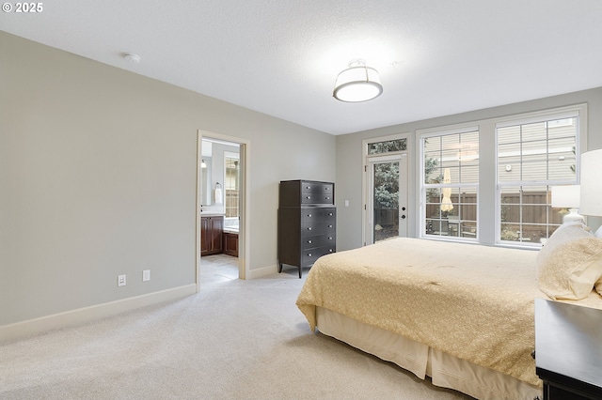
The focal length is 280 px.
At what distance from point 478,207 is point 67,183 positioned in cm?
507

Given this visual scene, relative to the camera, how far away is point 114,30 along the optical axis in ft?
7.34

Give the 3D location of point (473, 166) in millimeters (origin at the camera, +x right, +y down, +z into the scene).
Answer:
(2633, -509, 4293)

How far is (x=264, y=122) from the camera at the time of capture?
439 cm

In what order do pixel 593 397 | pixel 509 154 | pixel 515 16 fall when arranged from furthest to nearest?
pixel 509 154 > pixel 515 16 > pixel 593 397

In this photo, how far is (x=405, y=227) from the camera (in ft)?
16.1

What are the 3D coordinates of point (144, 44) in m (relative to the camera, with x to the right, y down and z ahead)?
(-1.36, -1.35, 2.44)

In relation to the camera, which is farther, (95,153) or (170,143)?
(170,143)

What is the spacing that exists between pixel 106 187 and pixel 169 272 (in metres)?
1.16

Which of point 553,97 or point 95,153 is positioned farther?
point 553,97

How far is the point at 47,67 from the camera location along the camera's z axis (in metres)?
2.48

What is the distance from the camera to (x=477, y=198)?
13.9 feet

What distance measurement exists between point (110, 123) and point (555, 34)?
4022 mm

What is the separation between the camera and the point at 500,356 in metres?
1.47

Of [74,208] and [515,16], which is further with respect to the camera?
[74,208]

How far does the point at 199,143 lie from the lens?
3559 millimetres

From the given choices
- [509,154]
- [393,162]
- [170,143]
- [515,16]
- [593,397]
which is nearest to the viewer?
[593,397]

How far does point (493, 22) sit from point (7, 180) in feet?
13.1

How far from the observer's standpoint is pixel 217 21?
212cm

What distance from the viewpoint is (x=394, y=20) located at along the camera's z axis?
2084 millimetres

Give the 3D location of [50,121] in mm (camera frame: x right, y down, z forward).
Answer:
(-2223, -697, 2496)

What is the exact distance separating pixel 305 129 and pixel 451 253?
3368 millimetres

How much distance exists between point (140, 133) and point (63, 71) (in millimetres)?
789
